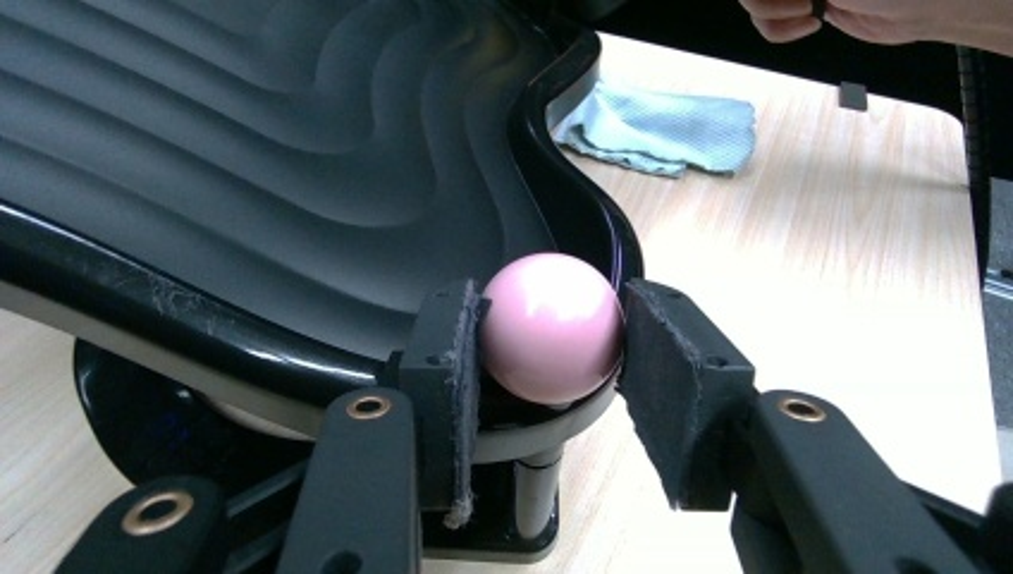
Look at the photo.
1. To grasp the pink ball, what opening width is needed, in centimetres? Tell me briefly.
roughly 2.6 cm
